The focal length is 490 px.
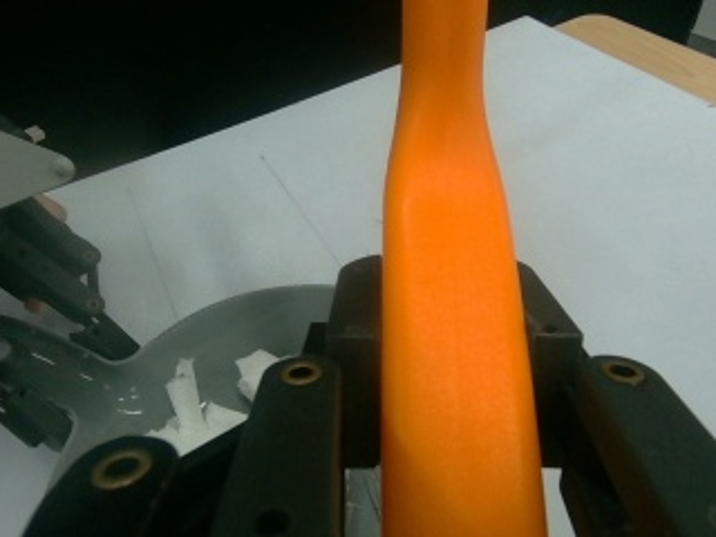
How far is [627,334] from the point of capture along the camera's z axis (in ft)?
0.746

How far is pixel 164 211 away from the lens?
333 mm

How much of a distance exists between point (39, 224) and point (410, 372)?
200 mm

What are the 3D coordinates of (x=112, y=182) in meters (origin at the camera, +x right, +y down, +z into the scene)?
(-0.176, -0.062, 0.362)

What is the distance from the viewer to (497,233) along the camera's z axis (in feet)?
0.274

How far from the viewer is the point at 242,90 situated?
41.6 centimetres

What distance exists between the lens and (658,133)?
12.60 inches

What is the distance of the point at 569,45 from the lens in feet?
1.341

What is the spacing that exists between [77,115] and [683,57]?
520 millimetres

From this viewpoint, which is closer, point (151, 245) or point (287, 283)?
point (287, 283)

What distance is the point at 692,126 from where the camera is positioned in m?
0.320

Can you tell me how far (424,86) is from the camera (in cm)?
9.3

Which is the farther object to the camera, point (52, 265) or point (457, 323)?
point (52, 265)

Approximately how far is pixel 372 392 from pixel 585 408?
0.106 feet

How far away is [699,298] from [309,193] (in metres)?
0.233

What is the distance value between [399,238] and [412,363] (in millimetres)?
22

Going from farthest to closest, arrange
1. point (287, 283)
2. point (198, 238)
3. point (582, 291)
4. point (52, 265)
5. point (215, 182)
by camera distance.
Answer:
point (215, 182) → point (198, 238) → point (287, 283) → point (582, 291) → point (52, 265)

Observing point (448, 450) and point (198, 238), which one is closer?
point (448, 450)

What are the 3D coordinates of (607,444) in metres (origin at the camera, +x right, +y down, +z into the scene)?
(0.031, 0.022, 0.059)

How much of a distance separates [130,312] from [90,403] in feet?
0.258

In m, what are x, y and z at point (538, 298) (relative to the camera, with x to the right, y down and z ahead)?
(0.033, 0.005, 0.086)

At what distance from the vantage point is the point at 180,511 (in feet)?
0.199

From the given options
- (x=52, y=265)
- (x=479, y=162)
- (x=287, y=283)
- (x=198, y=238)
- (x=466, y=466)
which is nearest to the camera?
(x=466, y=466)
